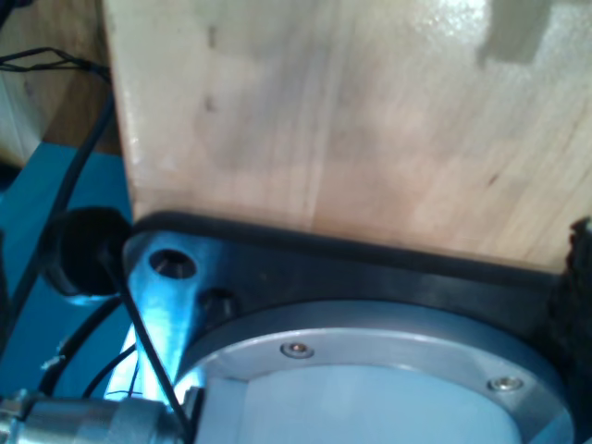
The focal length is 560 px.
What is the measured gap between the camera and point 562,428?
161 mm

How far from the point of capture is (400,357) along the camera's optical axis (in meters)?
0.144

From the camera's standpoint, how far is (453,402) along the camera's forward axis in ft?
0.485

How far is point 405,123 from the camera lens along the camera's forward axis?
0.111 metres

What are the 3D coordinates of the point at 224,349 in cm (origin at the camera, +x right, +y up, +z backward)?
(-1.9, -3.3, -15.2)

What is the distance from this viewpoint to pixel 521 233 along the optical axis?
130 millimetres

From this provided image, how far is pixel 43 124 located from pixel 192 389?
126.7 cm

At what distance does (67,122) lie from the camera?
126.5 cm

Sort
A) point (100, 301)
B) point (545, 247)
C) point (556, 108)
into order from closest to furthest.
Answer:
point (556, 108), point (545, 247), point (100, 301)

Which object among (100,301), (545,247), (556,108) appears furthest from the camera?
(100,301)

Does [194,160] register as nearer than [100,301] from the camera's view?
Yes

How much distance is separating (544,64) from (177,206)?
84 millimetres

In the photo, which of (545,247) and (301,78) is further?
(545,247)

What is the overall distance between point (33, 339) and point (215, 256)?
974 millimetres

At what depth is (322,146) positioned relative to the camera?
4.63 inches

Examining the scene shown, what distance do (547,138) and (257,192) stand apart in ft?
0.201

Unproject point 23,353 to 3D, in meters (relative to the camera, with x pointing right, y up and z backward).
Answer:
(-0.463, -0.220, -0.975)

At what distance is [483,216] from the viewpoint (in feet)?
0.417

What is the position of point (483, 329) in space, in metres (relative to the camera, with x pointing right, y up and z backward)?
(0.048, -0.026, -0.143)

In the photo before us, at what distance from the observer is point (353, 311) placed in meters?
0.142

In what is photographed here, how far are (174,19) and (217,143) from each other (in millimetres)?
28

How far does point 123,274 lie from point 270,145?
0.059 meters

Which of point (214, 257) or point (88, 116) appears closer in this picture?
point (214, 257)
